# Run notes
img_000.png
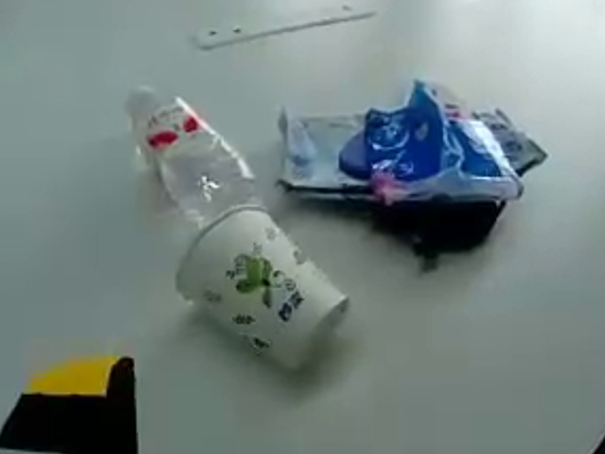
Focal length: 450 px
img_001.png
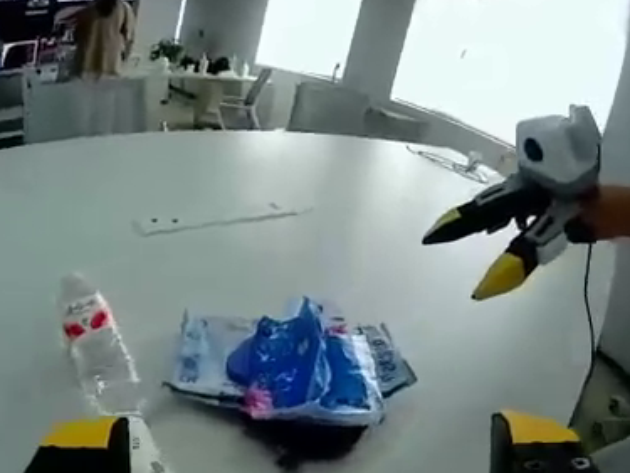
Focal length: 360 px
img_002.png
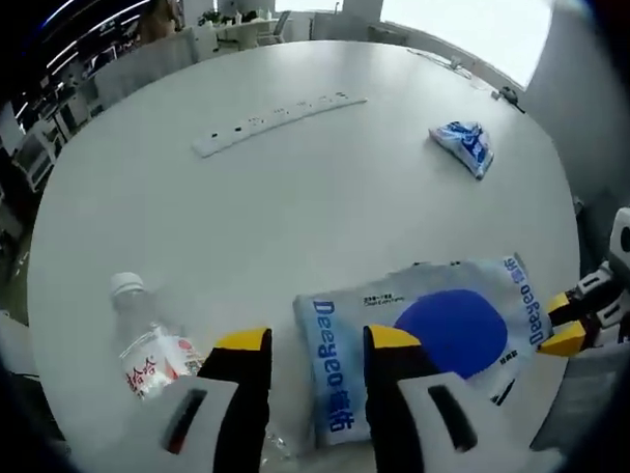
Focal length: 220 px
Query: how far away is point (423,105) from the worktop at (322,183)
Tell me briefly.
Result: Close to 34.5cm.
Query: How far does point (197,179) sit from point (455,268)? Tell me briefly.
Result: Somewhere around 27.0cm.
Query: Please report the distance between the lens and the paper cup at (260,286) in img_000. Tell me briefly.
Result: Roughly 23.5cm from the viewpoint.
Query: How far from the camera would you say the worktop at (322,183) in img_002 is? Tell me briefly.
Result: Depth: 21.5cm.
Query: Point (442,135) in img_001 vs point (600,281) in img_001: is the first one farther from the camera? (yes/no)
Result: yes
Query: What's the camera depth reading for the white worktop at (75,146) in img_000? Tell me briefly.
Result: Depth: 39.0cm.
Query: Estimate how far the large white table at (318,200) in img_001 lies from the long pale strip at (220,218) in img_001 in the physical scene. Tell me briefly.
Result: Just about 23.7cm.
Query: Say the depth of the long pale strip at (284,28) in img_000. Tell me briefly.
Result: I'd estimate 58.2cm.
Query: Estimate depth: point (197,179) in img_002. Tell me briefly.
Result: The camera is 21.0cm from point (197,179) in img_002.
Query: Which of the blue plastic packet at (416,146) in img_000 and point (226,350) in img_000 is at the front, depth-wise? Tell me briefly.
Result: It's point (226,350) in img_000.
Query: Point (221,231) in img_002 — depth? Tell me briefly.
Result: The depth is 18.1cm.
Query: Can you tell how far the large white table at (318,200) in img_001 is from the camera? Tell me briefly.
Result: Somewhere near 74.7cm.
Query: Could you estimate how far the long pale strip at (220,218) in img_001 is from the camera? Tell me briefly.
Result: 58.3cm.
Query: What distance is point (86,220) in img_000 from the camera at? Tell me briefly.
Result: Its depth is about 33.1cm.
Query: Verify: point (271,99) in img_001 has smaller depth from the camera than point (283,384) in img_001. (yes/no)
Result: no
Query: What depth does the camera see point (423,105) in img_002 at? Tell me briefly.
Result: Estimated at 35.8cm.
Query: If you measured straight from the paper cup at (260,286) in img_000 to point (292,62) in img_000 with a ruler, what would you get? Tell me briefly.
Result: About 35.9cm.
